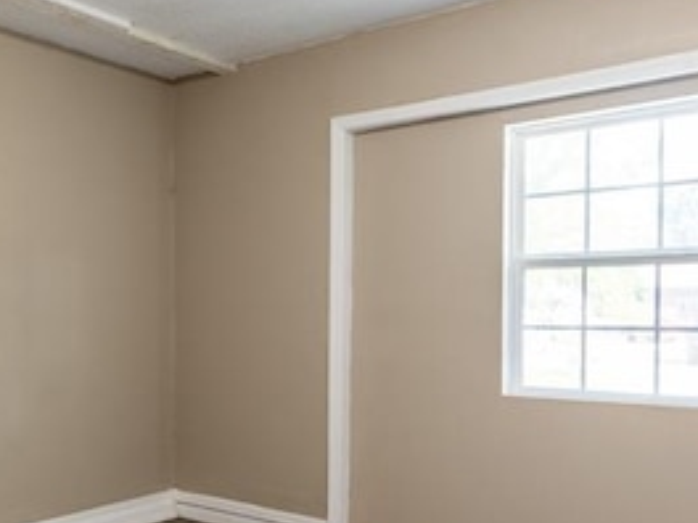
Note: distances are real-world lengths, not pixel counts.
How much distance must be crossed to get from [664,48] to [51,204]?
2.84 meters

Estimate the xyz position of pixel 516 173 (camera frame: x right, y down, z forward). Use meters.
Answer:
(0.72, -0.39, 3.93)

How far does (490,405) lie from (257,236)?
1.54m

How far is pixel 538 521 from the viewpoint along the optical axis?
3694mm

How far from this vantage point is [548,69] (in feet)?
12.3

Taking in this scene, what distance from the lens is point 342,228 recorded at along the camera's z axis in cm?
424

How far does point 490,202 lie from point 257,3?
1.41 meters

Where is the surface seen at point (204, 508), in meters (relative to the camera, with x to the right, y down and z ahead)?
(-0.85, 1.47, 4.54)

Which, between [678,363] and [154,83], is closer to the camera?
[678,363]

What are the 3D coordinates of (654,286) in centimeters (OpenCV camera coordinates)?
(122, 12, 364)

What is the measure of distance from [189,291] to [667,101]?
2605 mm

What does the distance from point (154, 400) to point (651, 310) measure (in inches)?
105

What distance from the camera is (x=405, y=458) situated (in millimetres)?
4040

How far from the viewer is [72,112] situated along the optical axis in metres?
4.15

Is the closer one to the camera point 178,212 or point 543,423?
point 543,423

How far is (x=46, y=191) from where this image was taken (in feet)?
13.0

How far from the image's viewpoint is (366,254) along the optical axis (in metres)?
4.23

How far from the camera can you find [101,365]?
14.0 feet

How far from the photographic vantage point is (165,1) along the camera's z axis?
3.64 metres

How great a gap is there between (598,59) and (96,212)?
253 centimetres
